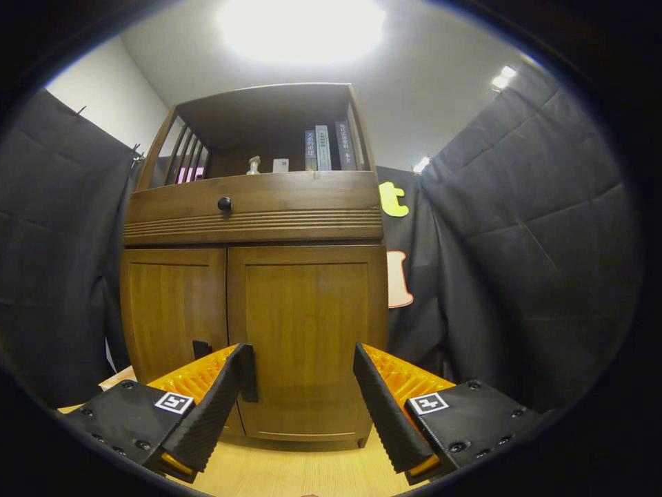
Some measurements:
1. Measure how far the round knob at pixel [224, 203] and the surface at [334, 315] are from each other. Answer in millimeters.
291 millimeters
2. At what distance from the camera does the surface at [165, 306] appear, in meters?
0.322 meters
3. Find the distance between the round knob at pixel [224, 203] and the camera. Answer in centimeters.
35.1 centimeters
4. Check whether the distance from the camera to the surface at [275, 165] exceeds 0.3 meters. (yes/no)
Yes
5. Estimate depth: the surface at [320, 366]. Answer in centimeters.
33.3 centimeters
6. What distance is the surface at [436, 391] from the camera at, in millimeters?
70 millimeters
